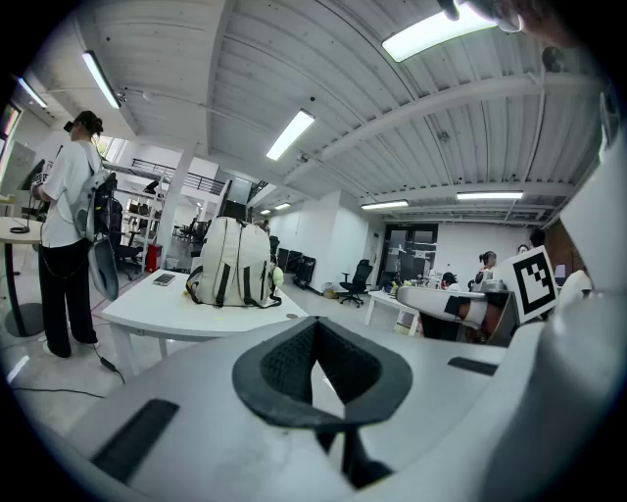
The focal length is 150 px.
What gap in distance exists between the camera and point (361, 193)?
386.8cm

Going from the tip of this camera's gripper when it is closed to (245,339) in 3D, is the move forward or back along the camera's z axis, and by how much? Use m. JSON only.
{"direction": "back", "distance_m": 0.040}

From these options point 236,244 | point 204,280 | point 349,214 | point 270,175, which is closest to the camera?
point 204,280

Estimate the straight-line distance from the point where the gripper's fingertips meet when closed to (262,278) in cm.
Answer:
61.9

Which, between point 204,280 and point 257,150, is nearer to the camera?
point 204,280

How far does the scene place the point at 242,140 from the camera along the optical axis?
2366 millimetres

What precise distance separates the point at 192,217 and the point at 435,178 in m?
7.582

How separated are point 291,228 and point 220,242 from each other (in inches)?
184.70

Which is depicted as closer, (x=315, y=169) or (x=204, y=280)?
(x=204, y=280)

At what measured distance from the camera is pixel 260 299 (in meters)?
0.651

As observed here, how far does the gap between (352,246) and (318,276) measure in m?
1.344

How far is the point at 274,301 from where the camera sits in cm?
77.1

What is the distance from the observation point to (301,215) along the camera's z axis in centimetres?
498.5

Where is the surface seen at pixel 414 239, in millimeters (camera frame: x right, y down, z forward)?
(3462, -275, 4562)

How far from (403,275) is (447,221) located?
12.500ft

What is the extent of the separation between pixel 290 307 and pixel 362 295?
4.213 m

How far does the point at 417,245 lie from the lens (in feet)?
14.665

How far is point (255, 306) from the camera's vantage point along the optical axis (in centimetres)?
64.3

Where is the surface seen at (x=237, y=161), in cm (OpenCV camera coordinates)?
(-184.5, -206.2, 300.1)

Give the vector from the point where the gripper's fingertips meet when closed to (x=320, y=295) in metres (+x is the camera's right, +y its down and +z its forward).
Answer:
(0.142, 1.179, 3.572)

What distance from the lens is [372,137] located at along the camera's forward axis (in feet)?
6.048

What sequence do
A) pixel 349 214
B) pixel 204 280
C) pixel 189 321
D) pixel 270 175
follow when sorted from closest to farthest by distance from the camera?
pixel 189 321
pixel 204 280
pixel 270 175
pixel 349 214

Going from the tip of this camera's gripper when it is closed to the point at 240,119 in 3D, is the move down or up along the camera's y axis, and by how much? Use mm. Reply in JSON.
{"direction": "up", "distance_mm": 2073}

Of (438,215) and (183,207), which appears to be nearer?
(438,215)

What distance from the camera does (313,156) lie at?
248.3 cm

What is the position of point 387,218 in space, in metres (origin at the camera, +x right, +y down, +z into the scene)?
(2.626, -1.071, 4.998)

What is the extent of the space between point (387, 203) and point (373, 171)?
83.8cm
